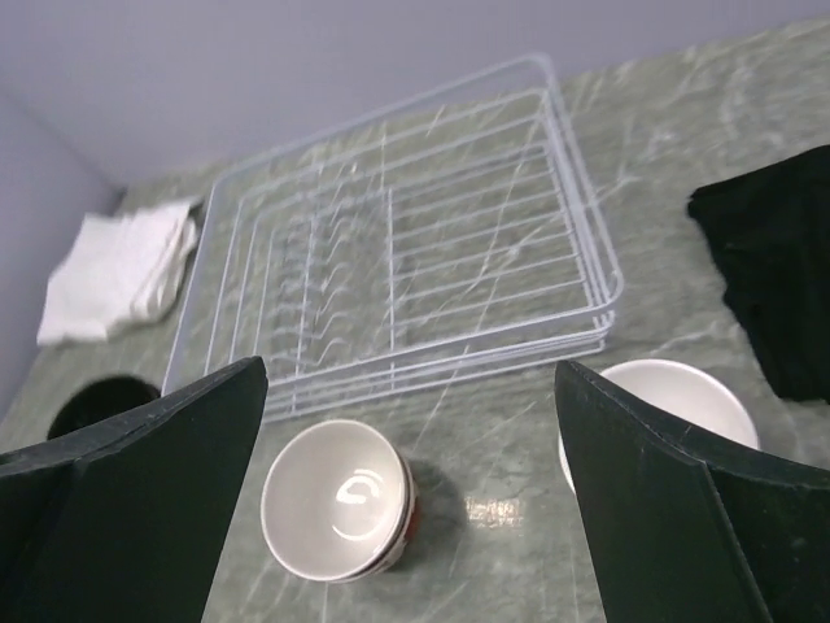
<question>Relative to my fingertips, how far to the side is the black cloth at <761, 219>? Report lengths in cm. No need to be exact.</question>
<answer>right: 29 cm</answer>
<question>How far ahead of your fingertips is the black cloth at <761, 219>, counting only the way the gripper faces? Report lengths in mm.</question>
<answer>253 mm</answer>
